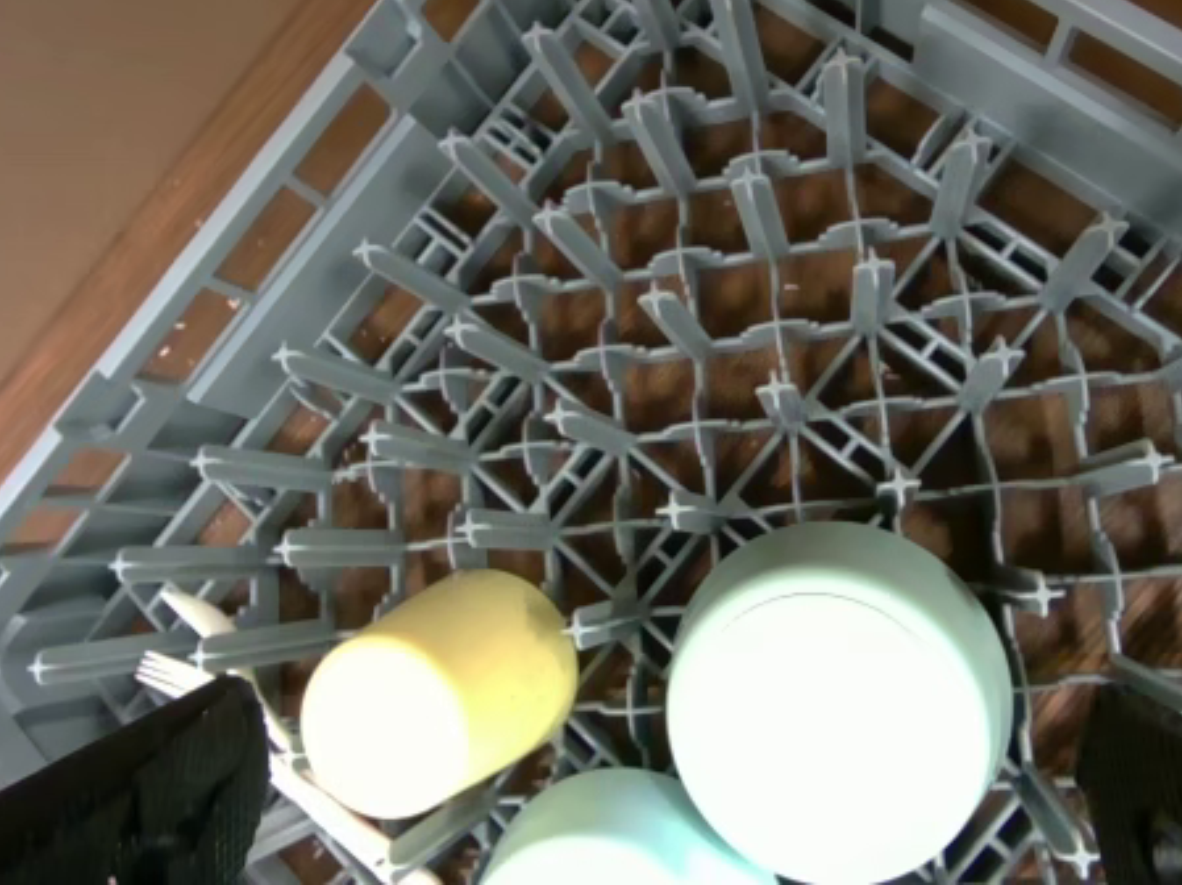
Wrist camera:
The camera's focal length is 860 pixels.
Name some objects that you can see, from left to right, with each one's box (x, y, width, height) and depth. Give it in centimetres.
- white plastic fork: [134, 651, 261, 231], 34.9 cm
- yellow cup: [300, 569, 279, 250], 26.9 cm
- mint green cup: [666, 524, 348, 358], 25.6 cm

